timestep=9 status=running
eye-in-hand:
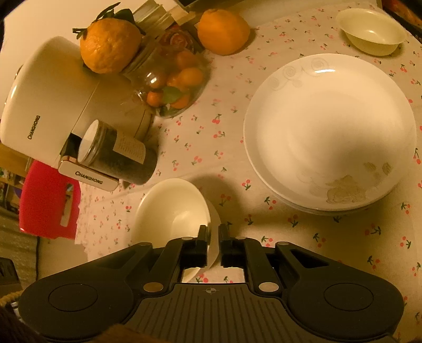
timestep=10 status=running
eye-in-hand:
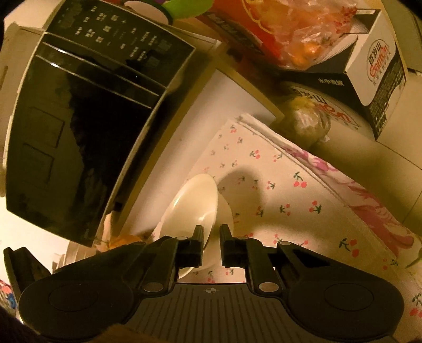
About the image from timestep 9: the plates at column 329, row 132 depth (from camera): 17 cm
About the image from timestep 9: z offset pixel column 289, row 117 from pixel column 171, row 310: 15 cm
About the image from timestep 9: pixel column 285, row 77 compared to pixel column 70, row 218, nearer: pixel column 285, row 77
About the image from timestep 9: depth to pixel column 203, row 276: 21 cm
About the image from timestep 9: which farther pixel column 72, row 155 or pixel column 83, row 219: pixel column 83, row 219
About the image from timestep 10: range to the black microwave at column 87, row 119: 23 cm
